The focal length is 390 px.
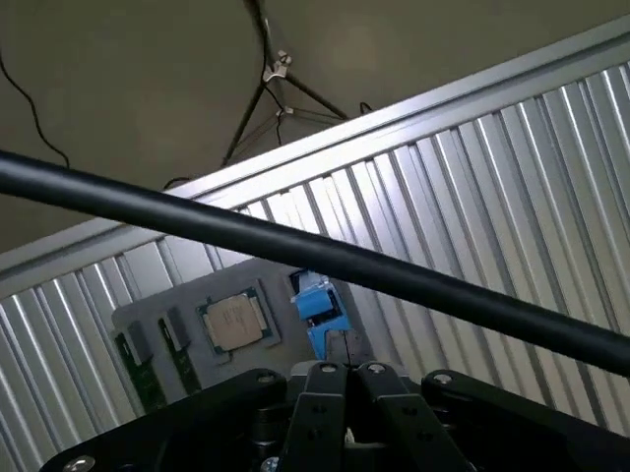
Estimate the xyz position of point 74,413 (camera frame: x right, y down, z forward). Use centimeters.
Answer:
(-22.1, 16.0, 35.2)

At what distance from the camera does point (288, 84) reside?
1053mm

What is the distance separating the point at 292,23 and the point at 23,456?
1.194 meters

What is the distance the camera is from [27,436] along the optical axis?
354mm

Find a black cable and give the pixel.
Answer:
[295, 251]

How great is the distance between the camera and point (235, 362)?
1.115 feet

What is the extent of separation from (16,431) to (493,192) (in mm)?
488

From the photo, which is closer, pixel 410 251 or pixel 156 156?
pixel 410 251

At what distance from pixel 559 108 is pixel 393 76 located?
0.899m

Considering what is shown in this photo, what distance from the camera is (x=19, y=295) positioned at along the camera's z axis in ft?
1.128

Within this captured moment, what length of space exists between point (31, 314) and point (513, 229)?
442 millimetres

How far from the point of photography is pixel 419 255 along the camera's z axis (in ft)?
1.137

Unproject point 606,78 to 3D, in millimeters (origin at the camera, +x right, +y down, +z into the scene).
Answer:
(263, -146, 345)

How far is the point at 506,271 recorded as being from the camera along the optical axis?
35.1 cm

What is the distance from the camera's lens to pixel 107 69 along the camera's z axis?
1.159m

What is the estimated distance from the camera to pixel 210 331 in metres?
0.327

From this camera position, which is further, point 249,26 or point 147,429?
point 249,26

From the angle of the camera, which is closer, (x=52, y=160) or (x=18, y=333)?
(x=18, y=333)
